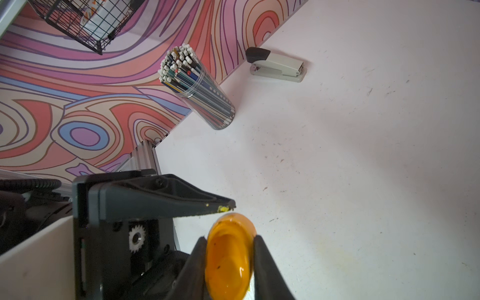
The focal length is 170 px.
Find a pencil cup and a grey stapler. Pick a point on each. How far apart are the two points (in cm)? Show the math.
Pencil cup: pixel (205, 98), depth ≈ 36.7 cm
Grey stapler: pixel (270, 65), depth ≈ 40.1 cm
Gap in the image plane ≈ 17.2 cm
Depth gap = 40.1 - 36.7 = 3.4 cm
Straight-line distance = sqrt(gap in the image plane^2 + depth gap^2) = sqrt(17.2^2 + 3.4^2) = 17.5 cm
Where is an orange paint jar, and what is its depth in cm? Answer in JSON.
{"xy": [229, 267], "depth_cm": 8.8}
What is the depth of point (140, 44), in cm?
42.9
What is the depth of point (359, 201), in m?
0.26
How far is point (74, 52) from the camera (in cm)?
38.6
